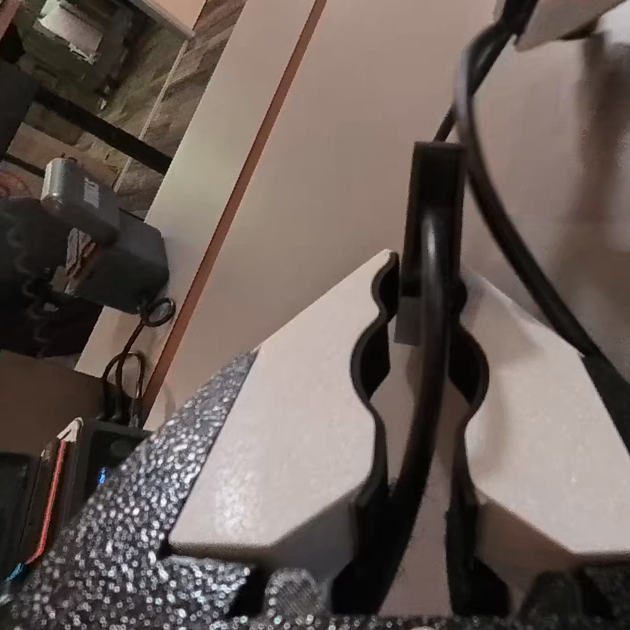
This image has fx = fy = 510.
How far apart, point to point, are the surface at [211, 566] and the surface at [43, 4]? About 452.5 centimeters.
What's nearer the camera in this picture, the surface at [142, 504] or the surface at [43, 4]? It's the surface at [142, 504].
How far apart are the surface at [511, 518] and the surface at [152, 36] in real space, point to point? Just about 543.6 centimeters.
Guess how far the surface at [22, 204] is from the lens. 191.5 centimeters from the camera.
